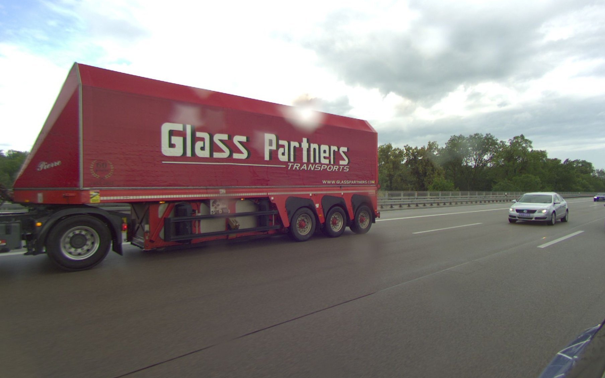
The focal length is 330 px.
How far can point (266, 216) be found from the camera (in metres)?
9.33

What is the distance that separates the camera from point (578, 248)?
860cm

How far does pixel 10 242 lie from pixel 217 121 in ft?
14.7

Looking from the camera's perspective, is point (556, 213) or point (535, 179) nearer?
point (556, 213)

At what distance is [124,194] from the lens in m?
6.53

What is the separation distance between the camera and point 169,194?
282 inches

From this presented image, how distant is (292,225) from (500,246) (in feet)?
18.2

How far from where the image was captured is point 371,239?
388 inches

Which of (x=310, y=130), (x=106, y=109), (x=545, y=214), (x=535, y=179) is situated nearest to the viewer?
(x=106, y=109)

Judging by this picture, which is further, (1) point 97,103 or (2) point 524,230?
(2) point 524,230

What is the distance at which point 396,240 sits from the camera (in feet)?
31.2

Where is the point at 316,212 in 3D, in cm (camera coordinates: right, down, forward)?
(43, 68, 997)

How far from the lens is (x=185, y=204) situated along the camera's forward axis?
7826 mm

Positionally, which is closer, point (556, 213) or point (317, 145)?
point (317, 145)

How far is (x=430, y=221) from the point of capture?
15.8 meters

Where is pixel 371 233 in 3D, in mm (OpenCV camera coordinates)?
(2329, 1444, 11255)

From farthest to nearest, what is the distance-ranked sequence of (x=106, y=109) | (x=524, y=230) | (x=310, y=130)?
(x=524, y=230) → (x=310, y=130) → (x=106, y=109)

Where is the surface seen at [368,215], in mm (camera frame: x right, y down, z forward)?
(2329, 910, 11760)

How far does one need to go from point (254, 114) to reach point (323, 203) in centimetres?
332

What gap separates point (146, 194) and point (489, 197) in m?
41.7

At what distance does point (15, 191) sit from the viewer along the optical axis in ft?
20.9

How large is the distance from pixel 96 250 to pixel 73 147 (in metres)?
2.05

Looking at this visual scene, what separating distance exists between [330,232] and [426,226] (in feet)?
15.0
